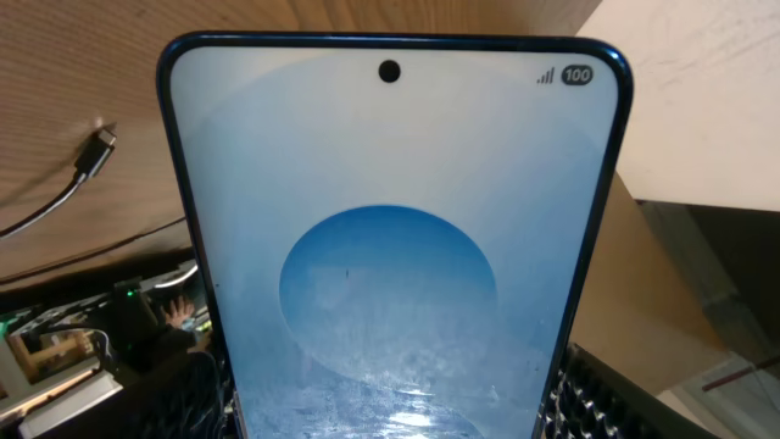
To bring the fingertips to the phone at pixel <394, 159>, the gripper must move 0.1 cm to the right, 5.1 cm up and 0.2 cm back.
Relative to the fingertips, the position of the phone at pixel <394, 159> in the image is higher.
